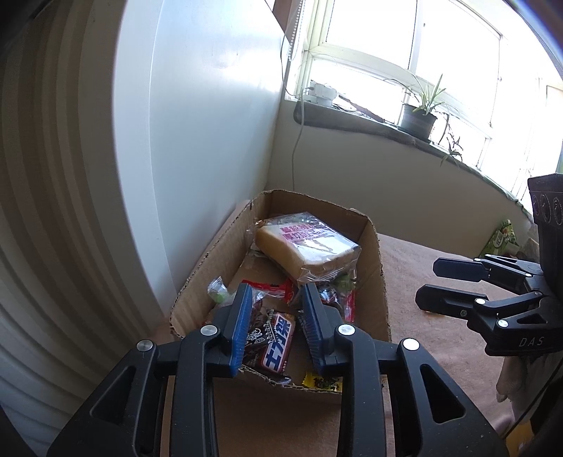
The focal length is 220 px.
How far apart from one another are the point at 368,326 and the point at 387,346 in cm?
13.8

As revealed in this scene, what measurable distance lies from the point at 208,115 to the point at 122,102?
0.140m

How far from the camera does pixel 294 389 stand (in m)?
0.112

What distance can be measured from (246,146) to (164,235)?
28.2cm

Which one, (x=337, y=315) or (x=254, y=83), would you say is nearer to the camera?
(x=337, y=315)

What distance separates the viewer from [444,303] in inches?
4.07

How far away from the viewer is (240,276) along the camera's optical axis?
0.847 feet

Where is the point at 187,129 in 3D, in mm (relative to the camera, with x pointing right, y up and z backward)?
(-85, 99, -176)

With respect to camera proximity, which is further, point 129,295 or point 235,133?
point 235,133

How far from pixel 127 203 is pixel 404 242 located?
44.9 cm

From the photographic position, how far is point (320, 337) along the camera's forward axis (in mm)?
75

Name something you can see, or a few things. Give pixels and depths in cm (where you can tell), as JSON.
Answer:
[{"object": "yellow wrapper", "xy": [322, 381]}, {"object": "potted plant", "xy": [419, 116], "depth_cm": 57.3}, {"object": "cloth", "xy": [410, 263], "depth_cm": 33.2}, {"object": "chocolate bar", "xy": [278, 343], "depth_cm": 17.2}, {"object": "window sill", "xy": [352, 120]}, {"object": "green packet", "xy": [501, 239]}]

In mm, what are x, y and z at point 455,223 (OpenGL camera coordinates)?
(799, 45, -728)

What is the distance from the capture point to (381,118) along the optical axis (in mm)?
881

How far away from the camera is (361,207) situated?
76.5cm

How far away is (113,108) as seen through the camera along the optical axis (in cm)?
7.5

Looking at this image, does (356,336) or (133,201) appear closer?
(356,336)

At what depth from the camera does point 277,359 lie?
0.160 m
